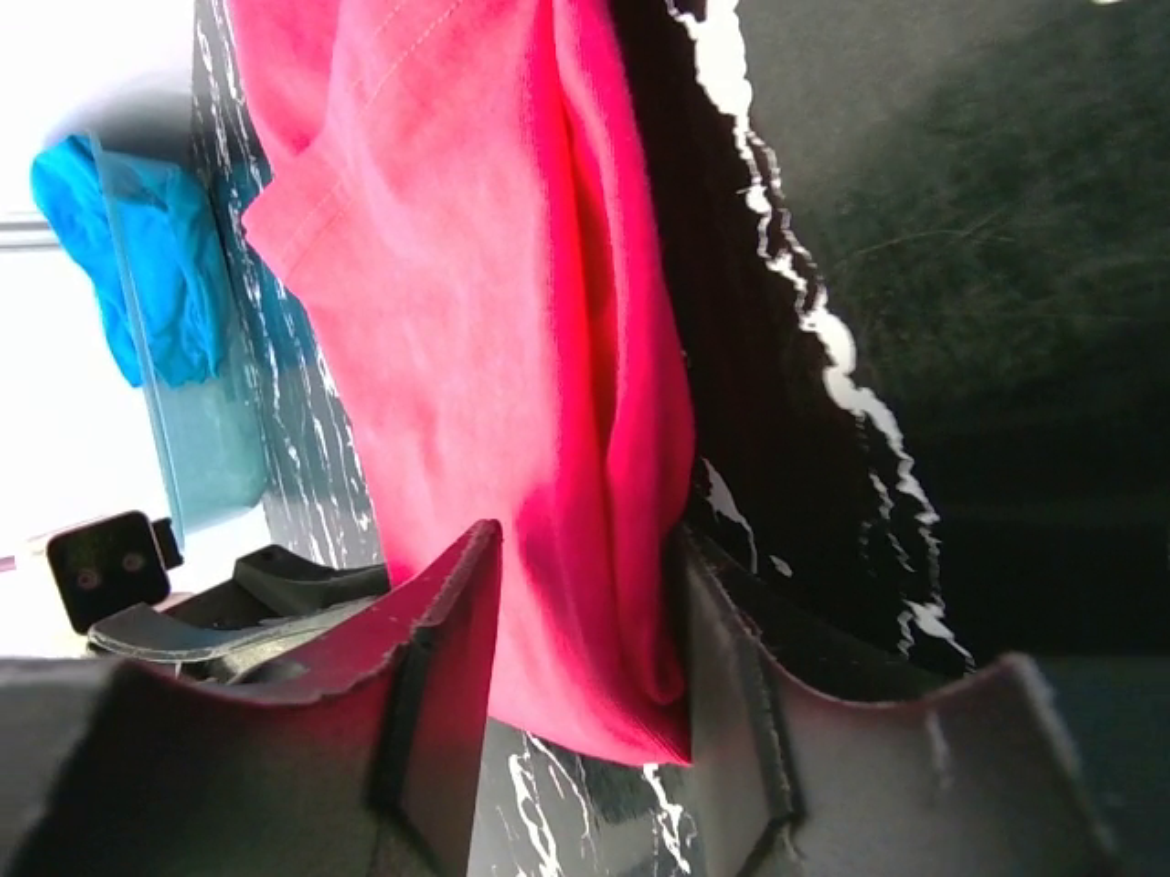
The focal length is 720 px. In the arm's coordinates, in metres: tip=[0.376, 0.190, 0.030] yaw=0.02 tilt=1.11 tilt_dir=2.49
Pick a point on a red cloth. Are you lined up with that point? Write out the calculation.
Red cloth: pixel (452, 214)
Where the gripper would land if it went straight down: (583, 539)
Error right in the picture ≈ -0.038 m
Error up in the picture ≈ 0.066 m
Picture right, in the arm's axes = (cos(yaw), sin(yaw)) = (cos(0.02), sin(0.02)) = (1.000, 0.020)
Picture up, in the arm's axes = (-sin(yaw), cos(yaw)) = (-0.020, 1.000)
Move = error right × picture right + error up × picture up = -0.038 × (1.000, 0.020) + 0.066 × (-0.020, 1.000) = (-0.039, 0.065) m
New position = tip + move = (0.376, 0.190) + (-0.039, 0.065) = (0.337, 0.255) m
Distance to move = √((-0.039)² + 0.065²) = 0.076 m
Lined up (within 0.02 m)? 0.076 ≥ 0.02, so no
